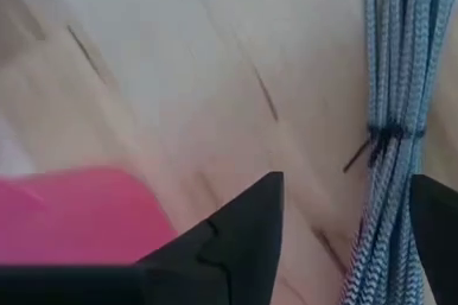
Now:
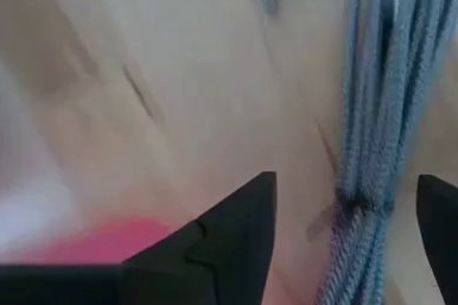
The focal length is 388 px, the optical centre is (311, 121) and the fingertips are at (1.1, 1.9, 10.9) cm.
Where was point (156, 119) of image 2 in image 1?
[104, 77]
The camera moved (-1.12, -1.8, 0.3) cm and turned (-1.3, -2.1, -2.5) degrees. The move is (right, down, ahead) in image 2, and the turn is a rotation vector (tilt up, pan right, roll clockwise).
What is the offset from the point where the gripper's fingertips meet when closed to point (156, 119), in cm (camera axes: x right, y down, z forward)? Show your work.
Match in image 1: (104, 77)
Lens distortion: small
Without the rotation = (104, 77) rotated by (1.3, 2.1, 2.5) degrees = (124, 60)
Parallax in y = 60 - 119 = -59 px
Pixels from centre = 60 - 121 = -61 px
Depth = (focal length * move down - pixels from centre * move ahead) / parallax = (388 * (-1.8) - (-61) * 0.3) / (-59) = (-698.4 - (-18.3)) / (-59) = -680.1 / (-59) = 11.5 cm
Right of the camera = (x - centre x) * depth / focal length = (156 - 311) * 11.5 / 388 = -4.6 cm
Down from the camera = (y - centre y) * depth / focal length = (119 - 121) * 11.5 / 388 = -0.1 cm
From the fingertips = (right, down, depth) - fingertips = (-4.6, -0.1, 11.5) - (1.1, 1.9, 10.9) = (-5.7, -2.0, 0.6) cm
Would the fingertips close on that exact spot? no
